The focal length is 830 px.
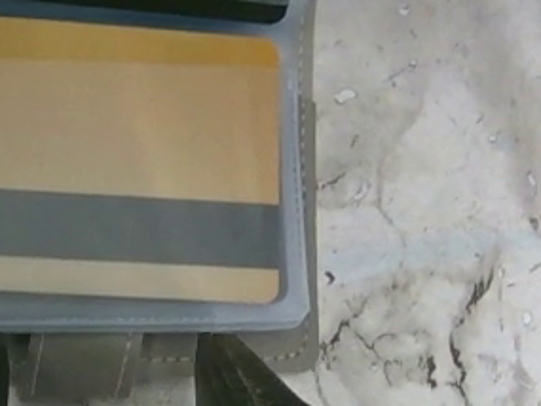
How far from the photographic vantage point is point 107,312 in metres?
0.150

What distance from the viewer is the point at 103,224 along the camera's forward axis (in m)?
0.152

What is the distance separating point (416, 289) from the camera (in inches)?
7.37

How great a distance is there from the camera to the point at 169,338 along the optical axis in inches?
6.49

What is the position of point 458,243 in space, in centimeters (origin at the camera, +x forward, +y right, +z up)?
(19.1, 4.0, -0.9)

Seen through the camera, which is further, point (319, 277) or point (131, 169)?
point (319, 277)

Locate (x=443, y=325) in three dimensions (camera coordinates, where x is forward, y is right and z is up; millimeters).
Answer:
(188, 37, -27)

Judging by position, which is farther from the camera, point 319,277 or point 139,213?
point 319,277

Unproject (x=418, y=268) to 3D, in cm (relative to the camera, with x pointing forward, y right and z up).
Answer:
(18.8, 3.2, -1.5)

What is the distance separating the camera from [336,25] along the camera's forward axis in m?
0.186

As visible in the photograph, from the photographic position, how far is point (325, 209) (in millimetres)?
183

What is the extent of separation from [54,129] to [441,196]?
8.7 cm

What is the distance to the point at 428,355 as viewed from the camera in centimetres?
18.7

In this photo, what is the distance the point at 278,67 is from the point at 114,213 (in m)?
0.044

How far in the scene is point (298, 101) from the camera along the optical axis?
170 millimetres

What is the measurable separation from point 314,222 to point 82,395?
0.062 m

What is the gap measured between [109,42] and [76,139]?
21mm

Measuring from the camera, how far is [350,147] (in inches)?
7.30

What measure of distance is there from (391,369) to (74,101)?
90 millimetres

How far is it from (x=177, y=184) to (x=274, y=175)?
1.9cm

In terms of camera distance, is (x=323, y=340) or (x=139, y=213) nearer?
(x=139, y=213)
